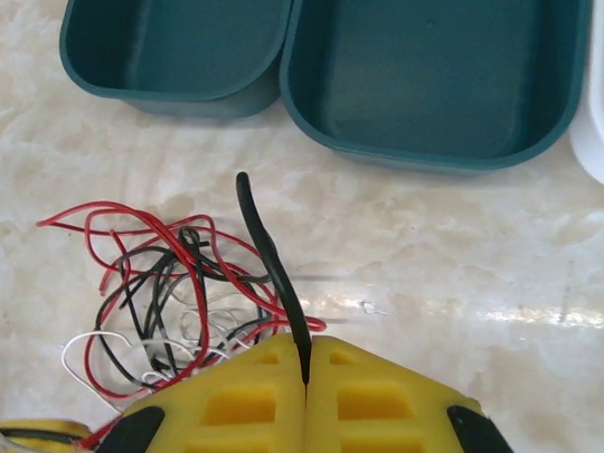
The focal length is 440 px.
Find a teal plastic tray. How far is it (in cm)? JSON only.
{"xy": [436, 43], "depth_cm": 31.2}
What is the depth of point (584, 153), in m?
0.256
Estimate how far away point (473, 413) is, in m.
0.062
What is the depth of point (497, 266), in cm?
27.5
